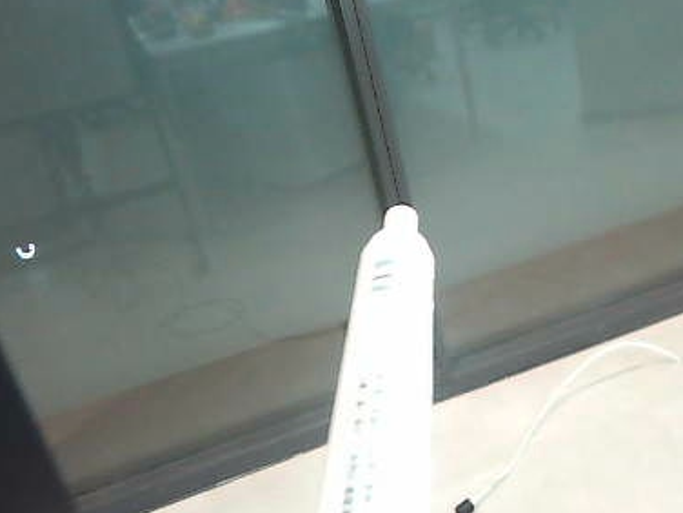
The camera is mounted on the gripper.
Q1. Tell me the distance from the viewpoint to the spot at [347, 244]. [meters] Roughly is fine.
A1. 1.6

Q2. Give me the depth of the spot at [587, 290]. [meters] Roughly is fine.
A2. 1.8

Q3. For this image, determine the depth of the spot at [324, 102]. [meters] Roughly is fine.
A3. 1.5

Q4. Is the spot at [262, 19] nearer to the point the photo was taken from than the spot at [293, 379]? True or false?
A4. true

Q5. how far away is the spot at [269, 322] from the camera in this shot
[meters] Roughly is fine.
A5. 1.6

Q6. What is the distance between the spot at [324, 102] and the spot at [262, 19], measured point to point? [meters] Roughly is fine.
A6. 0.2

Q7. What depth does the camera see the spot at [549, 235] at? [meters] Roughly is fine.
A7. 1.7

